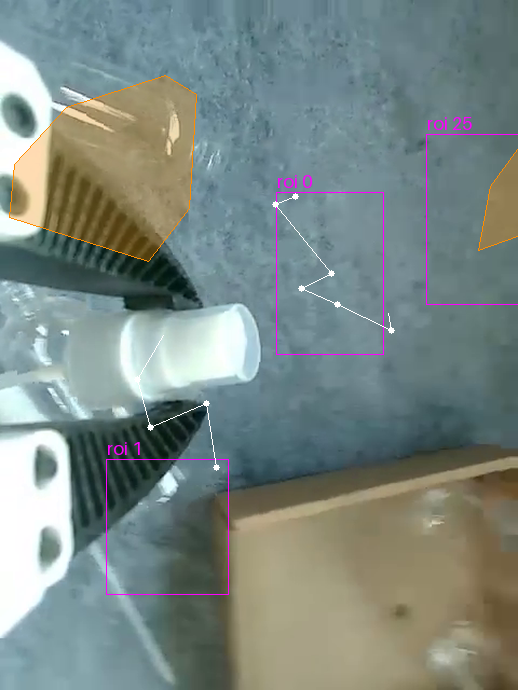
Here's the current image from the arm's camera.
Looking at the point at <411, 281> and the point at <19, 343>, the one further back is the point at <411, 281>.
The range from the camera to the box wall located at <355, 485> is 22.2 cm.
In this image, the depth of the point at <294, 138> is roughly 25.0 cm.
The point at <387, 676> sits 25.7 cm from the camera.
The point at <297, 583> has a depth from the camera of 24.6 cm.
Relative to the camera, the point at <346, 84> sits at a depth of 25.7 cm.
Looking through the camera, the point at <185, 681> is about 23.3 cm away.
